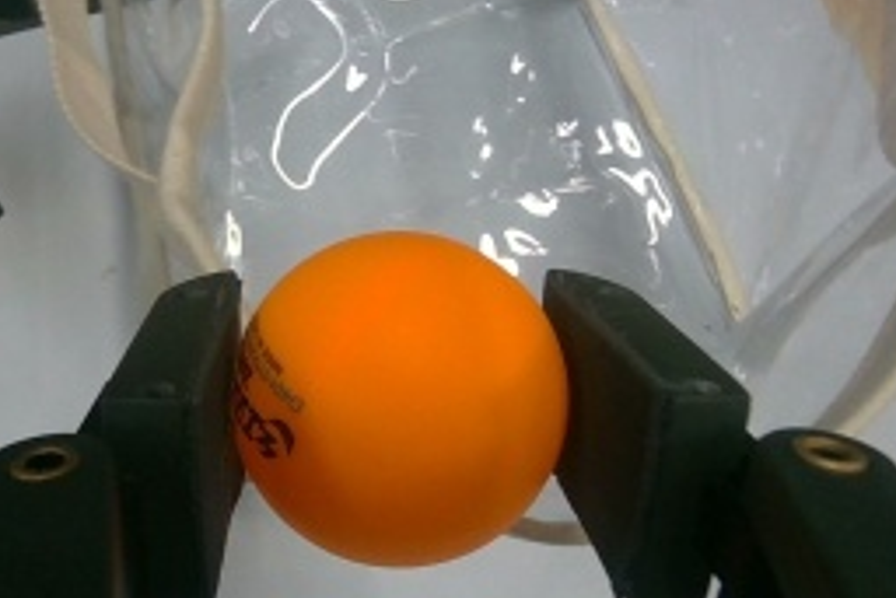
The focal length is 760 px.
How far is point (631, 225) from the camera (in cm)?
33.7
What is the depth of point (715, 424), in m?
0.076
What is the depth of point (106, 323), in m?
0.355
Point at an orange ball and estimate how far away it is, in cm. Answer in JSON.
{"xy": [397, 393], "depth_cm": 8.6}
